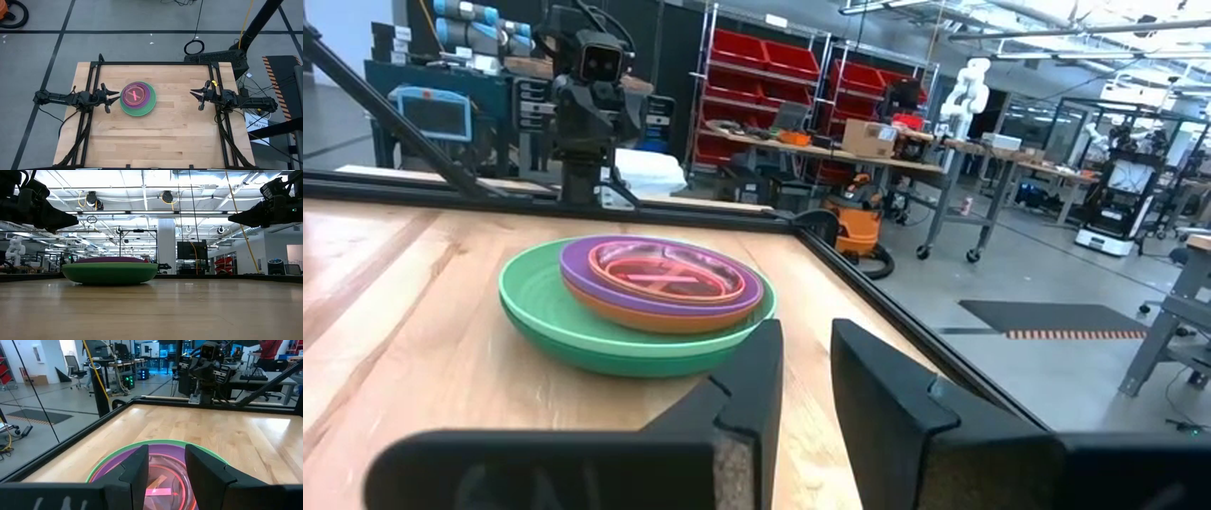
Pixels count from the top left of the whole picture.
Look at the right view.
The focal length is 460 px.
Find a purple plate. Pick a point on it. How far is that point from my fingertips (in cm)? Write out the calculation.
Where the fingertips would meet: at (803, 337), depth: about 10.9 cm
Purple plate: at (587, 269), depth: about 41.7 cm
Ahead = object depth - fingertip depth = 41.7 - 10.9 = 30.8 cm
Right of the fingertips: about -16.6 cm
Down from the fingertips: about -0.9 cm
Distance = sqrt(ahead^2 + right^2 + down^2) = sqrt(30.8^2 + (-16.6)^2 + (-0.9)^2) = 35.0 cm
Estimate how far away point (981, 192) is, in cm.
511.2
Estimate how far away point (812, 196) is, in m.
3.535
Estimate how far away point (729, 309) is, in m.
0.390
